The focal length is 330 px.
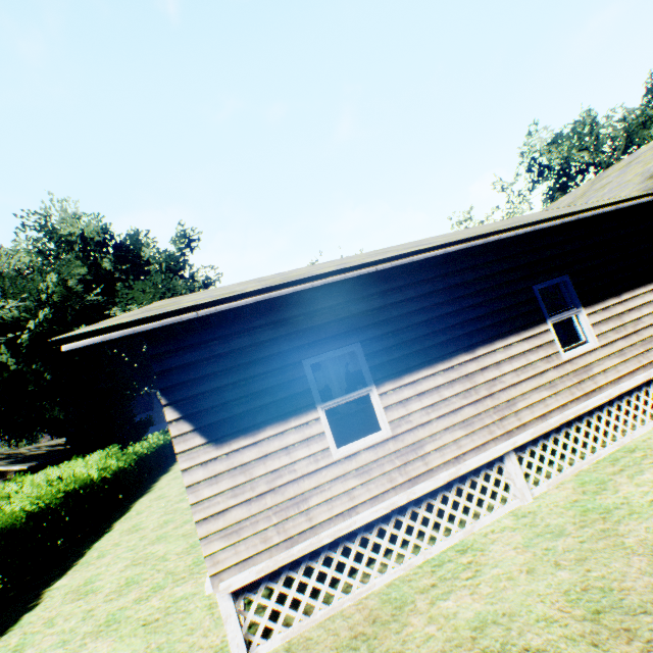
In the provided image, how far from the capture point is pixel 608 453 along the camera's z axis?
6.38 metres

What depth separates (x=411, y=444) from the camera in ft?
17.7

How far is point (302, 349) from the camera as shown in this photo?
527 centimetres

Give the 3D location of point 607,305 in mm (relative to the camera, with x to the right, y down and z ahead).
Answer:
(6101, -454, 7086)

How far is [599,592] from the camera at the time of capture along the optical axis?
365 centimetres

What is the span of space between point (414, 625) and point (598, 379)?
5.75 m

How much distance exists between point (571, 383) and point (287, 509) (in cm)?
587

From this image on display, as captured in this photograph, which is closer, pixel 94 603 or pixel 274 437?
pixel 274 437

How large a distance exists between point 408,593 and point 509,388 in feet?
12.3

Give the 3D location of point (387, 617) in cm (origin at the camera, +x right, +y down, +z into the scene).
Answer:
(80, 382, 428)

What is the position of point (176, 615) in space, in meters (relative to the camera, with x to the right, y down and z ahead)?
(-2.71, 5.21, 5.88)

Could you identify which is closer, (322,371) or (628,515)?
(628,515)

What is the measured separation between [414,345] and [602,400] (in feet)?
13.3

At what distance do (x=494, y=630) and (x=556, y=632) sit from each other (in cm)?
61

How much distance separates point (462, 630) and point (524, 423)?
3490 millimetres

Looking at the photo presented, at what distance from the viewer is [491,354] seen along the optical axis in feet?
20.1

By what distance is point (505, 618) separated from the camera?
12.2 ft

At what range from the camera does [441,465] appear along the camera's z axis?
5434 mm

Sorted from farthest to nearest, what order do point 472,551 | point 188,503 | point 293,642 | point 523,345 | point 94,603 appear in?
point 188,503, point 94,603, point 523,345, point 472,551, point 293,642

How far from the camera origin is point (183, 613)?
5.87 metres

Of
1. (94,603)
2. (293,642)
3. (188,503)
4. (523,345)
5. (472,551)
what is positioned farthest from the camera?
(188,503)

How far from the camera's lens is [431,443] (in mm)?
5469

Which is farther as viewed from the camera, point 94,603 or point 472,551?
point 94,603
